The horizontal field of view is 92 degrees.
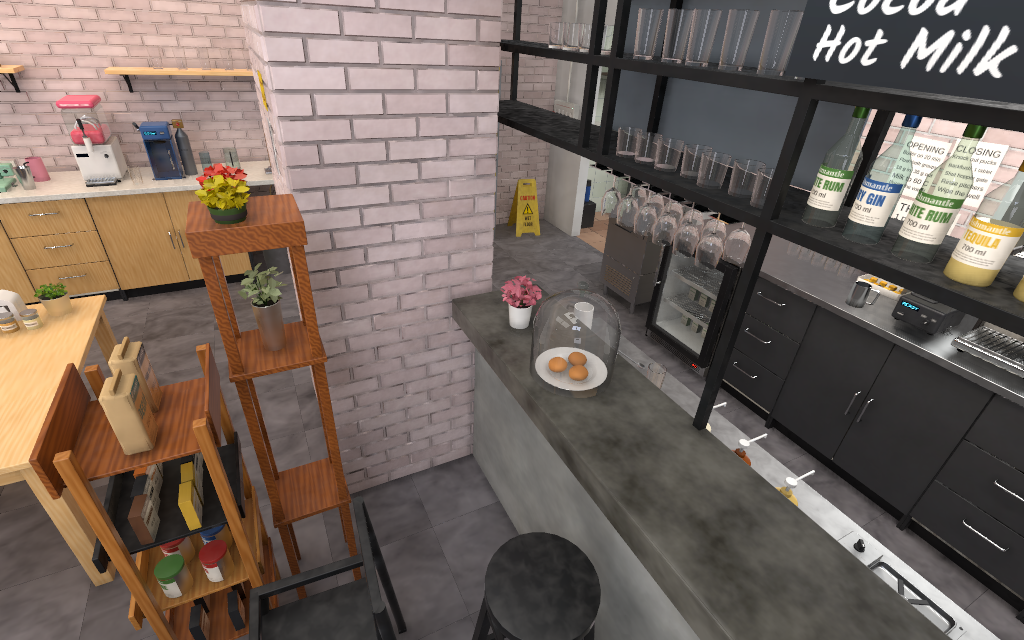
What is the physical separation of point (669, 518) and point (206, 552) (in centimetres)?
138.9

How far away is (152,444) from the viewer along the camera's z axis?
49.70 inches

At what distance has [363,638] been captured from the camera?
4.741ft

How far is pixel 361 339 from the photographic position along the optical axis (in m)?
2.09

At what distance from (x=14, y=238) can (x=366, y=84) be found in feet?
11.64

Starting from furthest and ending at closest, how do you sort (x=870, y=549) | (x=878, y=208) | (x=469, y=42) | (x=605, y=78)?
(x=605, y=78)
(x=469, y=42)
(x=870, y=549)
(x=878, y=208)

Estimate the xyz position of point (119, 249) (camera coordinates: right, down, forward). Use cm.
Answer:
(-302.2, -54.3, 378.9)

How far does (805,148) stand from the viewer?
143.5 centimetres

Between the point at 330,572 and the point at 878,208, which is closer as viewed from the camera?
the point at 878,208

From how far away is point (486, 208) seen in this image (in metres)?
2.06

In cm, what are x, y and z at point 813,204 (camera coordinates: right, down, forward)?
(71.0, -27.2, 115.8)

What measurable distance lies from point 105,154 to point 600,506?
171.00 inches

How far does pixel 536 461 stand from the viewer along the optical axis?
6.593 ft

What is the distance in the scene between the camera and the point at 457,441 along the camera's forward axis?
8.762ft

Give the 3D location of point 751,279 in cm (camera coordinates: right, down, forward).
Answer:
(62.2, -10.5, 127.8)

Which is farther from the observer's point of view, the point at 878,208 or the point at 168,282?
the point at 168,282

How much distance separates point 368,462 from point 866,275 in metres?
2.93

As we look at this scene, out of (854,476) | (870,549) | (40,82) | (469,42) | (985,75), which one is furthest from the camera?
(40,82)

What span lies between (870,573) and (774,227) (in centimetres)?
84.8

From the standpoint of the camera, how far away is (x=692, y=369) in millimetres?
3606

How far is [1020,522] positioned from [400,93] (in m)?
3.01

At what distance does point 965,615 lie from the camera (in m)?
1.32

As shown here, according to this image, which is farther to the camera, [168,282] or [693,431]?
[168,282]
